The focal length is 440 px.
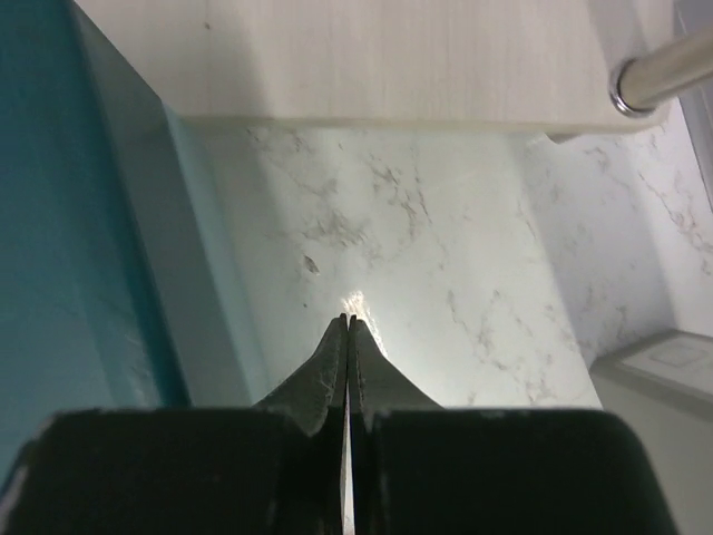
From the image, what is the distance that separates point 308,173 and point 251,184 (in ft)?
0.11

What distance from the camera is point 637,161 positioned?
0.30 meters

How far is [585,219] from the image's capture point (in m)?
0.29

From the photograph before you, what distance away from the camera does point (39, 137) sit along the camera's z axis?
0.319 ft

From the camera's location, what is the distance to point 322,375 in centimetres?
9.5

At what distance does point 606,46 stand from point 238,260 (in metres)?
0.23

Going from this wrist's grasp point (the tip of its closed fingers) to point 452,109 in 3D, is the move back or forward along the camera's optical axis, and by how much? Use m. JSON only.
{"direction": "forward", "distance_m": 0.062}

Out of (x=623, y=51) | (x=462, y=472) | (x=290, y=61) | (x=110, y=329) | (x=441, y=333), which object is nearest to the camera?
(x=462, y=472)

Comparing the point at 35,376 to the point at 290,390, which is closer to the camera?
the point at 290,390

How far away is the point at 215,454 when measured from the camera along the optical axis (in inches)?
1.25

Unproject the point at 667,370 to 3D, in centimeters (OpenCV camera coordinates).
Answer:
(18.7, 6.1, 25.7)

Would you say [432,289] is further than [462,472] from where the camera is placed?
Yes

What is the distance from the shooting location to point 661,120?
0.747 feet

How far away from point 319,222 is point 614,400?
224 millimetres

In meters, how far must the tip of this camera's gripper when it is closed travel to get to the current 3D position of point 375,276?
0.13

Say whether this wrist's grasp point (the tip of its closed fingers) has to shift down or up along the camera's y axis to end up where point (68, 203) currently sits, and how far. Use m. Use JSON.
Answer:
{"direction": "up", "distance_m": 0.036}

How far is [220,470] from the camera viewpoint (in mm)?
31

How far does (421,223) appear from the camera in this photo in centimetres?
27.7

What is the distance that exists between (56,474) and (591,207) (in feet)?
1.07

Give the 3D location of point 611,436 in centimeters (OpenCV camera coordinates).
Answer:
(1.9, 1.3, 3.3)

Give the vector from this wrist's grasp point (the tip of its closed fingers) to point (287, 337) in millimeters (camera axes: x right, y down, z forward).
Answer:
(-39, 21, 120)

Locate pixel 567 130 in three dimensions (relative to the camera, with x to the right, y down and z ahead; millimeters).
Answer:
(112, -73, 228)

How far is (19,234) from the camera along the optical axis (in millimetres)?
101

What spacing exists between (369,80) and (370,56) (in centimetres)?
1.1

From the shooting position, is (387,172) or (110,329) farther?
(387,172)

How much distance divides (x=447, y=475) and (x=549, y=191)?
294 mm

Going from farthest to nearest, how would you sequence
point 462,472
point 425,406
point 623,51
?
point 623,51
point 425,406
point 462,472
